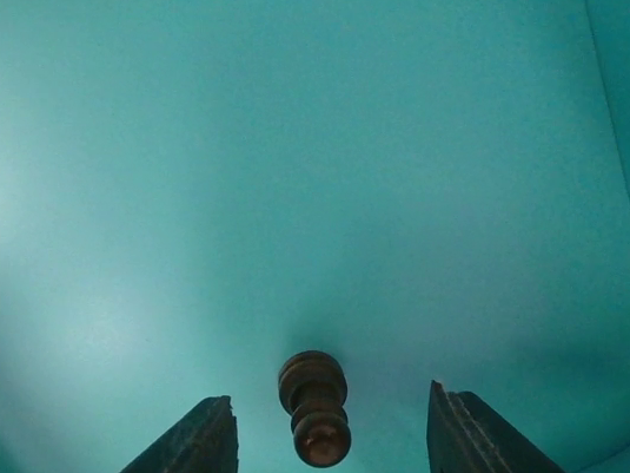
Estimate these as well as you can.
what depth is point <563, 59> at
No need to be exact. Point <563, 59> lies at roughly 0.11 metres from the camera.
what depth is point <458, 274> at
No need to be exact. Point <458, 274> lies at roughly 0.12 metres from the camera.
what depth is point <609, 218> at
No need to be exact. Point <609, 218> lies at roughly 0.12 metres from the camera.
